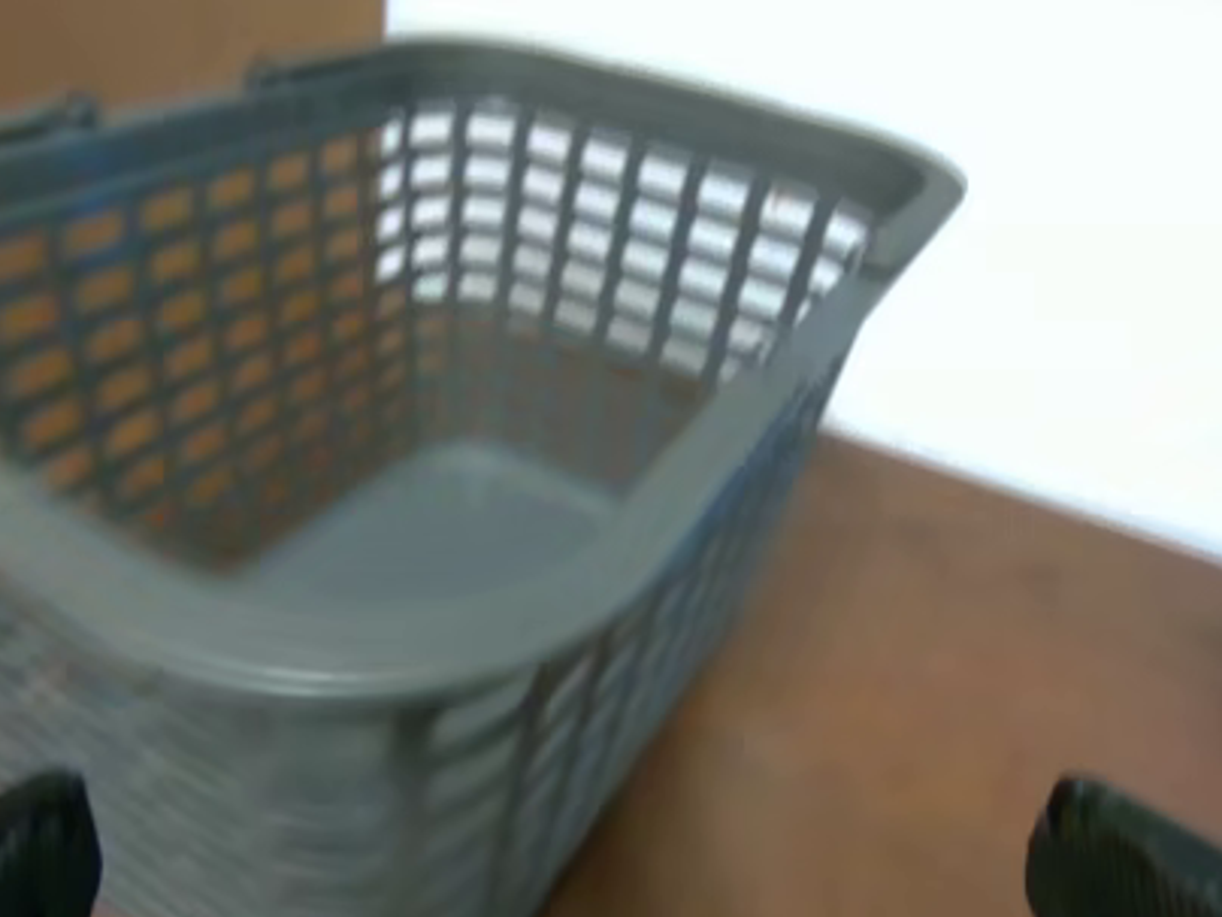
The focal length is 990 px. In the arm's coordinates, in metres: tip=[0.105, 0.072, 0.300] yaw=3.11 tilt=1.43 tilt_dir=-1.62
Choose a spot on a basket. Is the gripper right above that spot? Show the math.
Basket: at (285, 388)
Going straight down, the gripper lands: below the image
Error right in the image ~ -0.120 m
Error up in the image ~ 0.391 m
Image right, in the arm's axes = (cos(yaw), sin(yaw)) = (cos(3.11), sin(3.11)) = (-1.000, 0.032)
Image up, in the arm's axes = (-sin(yaw), cos(yaw)) = (-0.032, -1.000)
Move = error right * image right + error up * image up = -0.120 * (-1.000, 0.032) + 0.391 * (-0.032, -1.000) = (0.107, -0.395) m
Goal = tip + move = (0.105, 0.072) + (0.107, -0.395) = (0.212, -0.323) m
Length of the move = sqrt(0.107**2 + (-0.395)**2) = 0.409 m
Lined up (within 0.02 m)? 0.409 >= 0.02, so no
